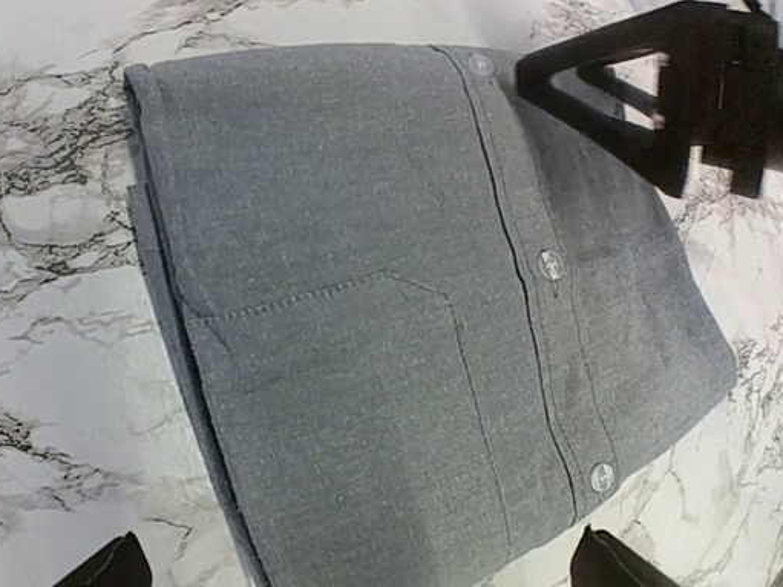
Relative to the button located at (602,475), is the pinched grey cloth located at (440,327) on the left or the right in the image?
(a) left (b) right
a
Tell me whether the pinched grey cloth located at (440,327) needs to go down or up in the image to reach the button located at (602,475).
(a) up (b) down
b
